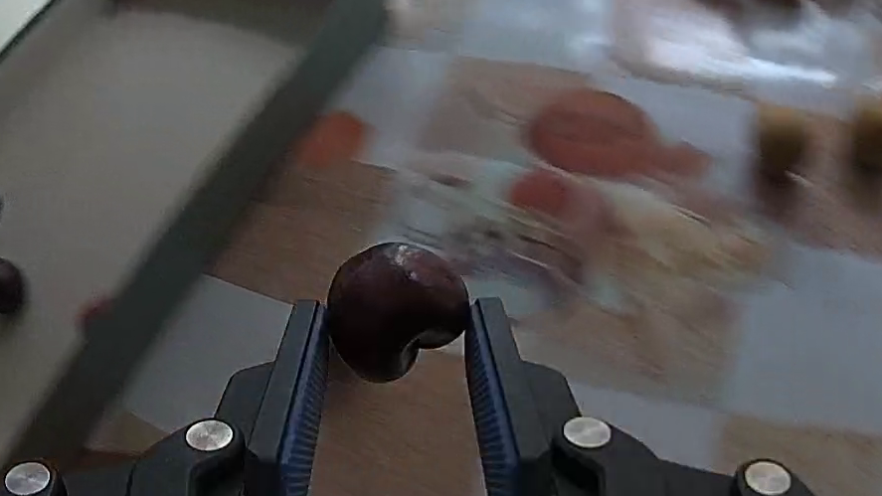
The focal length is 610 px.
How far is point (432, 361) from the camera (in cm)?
19.0
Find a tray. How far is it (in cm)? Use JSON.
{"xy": [211, 124], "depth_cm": 27.3}
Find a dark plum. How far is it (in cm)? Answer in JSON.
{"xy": [397, 308], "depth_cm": 11.6}
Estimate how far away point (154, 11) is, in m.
0.342
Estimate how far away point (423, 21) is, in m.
0.284
